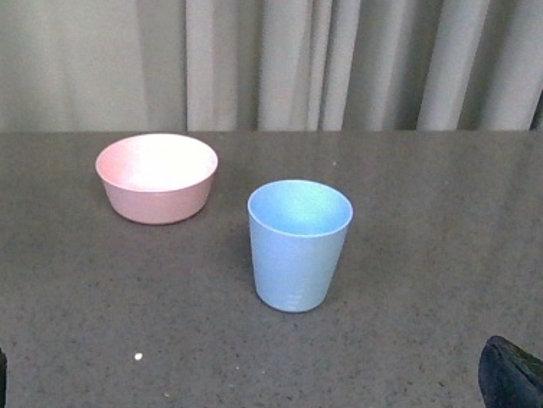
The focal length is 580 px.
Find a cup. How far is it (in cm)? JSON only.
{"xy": [300, 218], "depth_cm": 47.3}
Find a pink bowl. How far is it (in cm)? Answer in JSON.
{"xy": [156, 175], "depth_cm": 63.9}
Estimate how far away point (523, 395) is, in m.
0.087
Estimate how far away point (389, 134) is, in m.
0.765
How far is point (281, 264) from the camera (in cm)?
43.1
